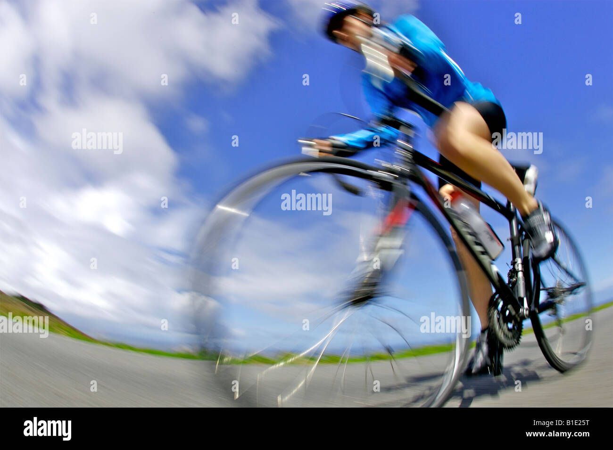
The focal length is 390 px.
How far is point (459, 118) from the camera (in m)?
0.978
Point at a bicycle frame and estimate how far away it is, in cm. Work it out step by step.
Pixel: (475, 247)
Edges: (400, 128), (530, 306)
Apparent size = sqrt((530 - 400)^2 + (306 - 128)^2) = 220 px
Real size ≈ 57.3 cm
Depth = focal length * real size / apparent size = 390 * 57.3 / 220 = 101.6 cm
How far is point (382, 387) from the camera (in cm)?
94.0
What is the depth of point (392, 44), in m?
0.878
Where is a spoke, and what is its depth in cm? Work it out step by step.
Pixel: (316, 364)
Edges: (279, 405), (351, 311)
Apparent size = sqrt((351 - 279)^2 + (405 - 311)^2) = 118 px
Real size ≈ 26.2 cm
Depth = focal length * real size / apparent size = 390 * 26.2 / 118 = 86.6 cm
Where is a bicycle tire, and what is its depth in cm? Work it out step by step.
Pixel: (326, 167)
Edges: (223, 196), (468, 340)
Apparent size = sqrt((468 - 223)^2 + (340 - 196)^2) = 284 px
Real size ≈ 58.7 cm
Depth = focal length * real size / apparent size = 390 * 58.7 / 284 = 80.6 cm
